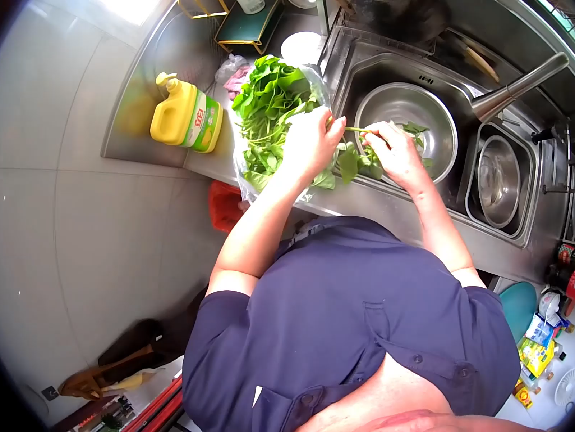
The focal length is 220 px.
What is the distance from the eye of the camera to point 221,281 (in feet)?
1.016

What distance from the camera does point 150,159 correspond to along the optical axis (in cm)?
55.4

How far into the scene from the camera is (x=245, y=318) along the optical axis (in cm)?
22.4

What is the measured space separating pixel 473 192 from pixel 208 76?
864 mm

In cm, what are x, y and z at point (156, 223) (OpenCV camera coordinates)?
(-43.5, 3.2, 64.1)

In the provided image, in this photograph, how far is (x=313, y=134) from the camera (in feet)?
0.901

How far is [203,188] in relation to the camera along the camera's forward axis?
681 mm

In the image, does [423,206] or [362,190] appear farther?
[362,190]

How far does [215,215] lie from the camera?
745mm

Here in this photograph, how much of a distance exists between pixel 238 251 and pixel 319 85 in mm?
344

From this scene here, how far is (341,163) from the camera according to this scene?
0.364 m

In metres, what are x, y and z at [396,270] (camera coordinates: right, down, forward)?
(0.127, 0.066, 0.233)

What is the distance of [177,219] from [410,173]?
65.3 centimetres

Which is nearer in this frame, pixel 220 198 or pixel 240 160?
pixel 240 160

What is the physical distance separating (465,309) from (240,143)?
48.7 cm

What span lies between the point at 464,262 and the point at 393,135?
254 millimetres

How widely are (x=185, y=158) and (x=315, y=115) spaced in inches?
18.44

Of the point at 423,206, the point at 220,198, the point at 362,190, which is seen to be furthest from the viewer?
the point at 220,198

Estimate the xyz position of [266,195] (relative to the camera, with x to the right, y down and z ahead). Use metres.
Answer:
(-0.029, -0.029, 0.308)

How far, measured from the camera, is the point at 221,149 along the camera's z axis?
0.609 metres

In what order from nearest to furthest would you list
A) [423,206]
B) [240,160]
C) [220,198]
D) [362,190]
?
1. [423,206]
2. [240,160]
3. [362,190]
4. [220,198]

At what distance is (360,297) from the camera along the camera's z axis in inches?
8.33
